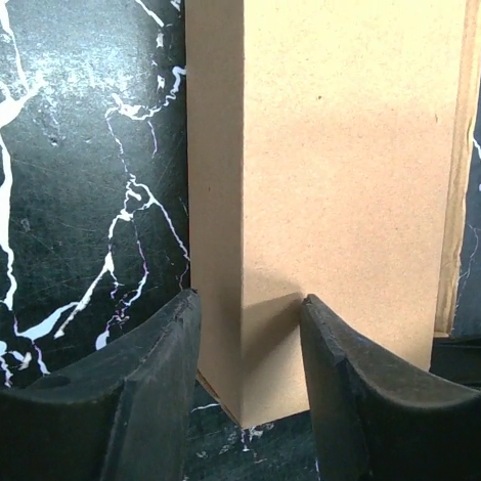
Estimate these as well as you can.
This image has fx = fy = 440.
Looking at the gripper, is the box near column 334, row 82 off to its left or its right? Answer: Right.
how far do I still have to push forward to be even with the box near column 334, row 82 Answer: About 0.047 metres.
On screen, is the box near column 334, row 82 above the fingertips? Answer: Yes.
